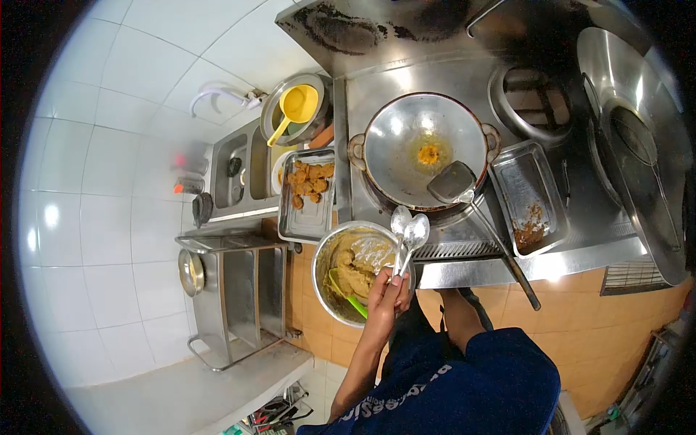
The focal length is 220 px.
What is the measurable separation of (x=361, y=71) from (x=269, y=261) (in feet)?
4.525

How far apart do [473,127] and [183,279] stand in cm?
165.8

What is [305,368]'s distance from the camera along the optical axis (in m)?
1.551

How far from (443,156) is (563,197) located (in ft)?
1.321

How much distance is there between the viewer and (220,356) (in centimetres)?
116.6

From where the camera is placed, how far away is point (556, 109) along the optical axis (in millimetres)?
636

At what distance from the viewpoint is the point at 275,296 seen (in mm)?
1477

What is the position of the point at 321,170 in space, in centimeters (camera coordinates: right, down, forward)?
(-14.0, -18.1, 79.1)

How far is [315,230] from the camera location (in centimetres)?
83.9

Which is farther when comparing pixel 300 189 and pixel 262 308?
pixel 262 308

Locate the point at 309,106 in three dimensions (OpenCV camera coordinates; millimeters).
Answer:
(-195, -437, 760)

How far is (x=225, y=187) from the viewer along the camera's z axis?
1.175 m

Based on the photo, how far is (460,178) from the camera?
52.5cm

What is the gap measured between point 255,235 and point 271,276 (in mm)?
336

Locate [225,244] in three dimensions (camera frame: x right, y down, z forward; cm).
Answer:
(-94.3, 16.8, 134.6)

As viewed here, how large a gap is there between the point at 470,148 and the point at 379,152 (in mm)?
259

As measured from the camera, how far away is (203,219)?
3.650 feet

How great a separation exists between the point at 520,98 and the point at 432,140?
0.627 meters

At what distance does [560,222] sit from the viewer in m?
0.459
